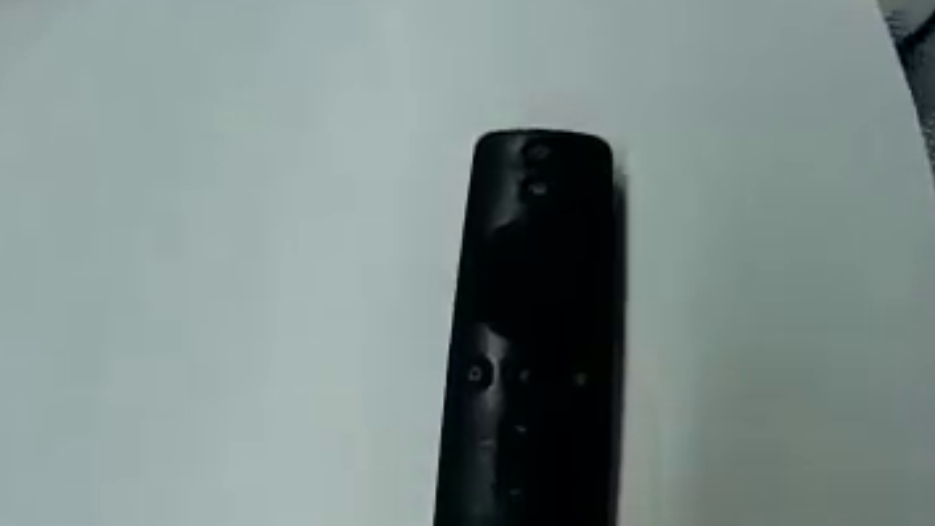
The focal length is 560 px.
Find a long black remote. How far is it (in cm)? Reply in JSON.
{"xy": [526, 479], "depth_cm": 11.2}
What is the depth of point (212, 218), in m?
0.15
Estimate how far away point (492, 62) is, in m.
0.16
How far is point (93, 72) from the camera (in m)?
0.18
